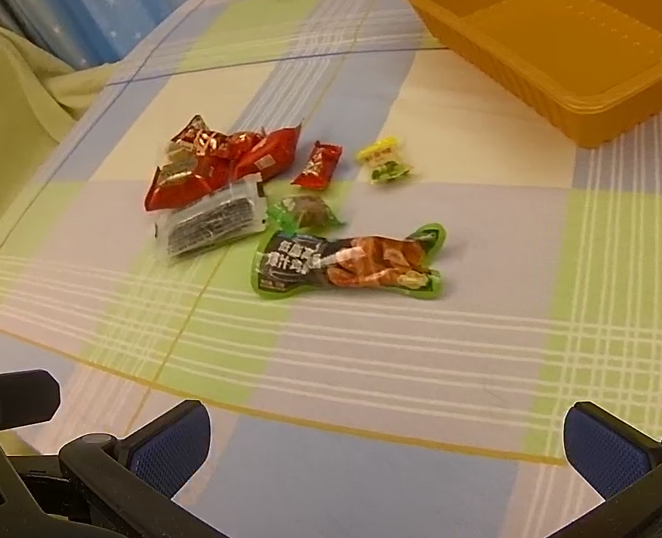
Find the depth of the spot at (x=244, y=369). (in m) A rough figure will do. about 0.31m
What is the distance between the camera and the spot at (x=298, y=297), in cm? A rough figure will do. about 33cm
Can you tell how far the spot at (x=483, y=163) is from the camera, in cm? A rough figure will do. about 35cm
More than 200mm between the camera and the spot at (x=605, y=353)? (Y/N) Y
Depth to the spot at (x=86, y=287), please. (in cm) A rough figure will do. about 40cm
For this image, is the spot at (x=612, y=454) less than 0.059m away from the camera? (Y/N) N
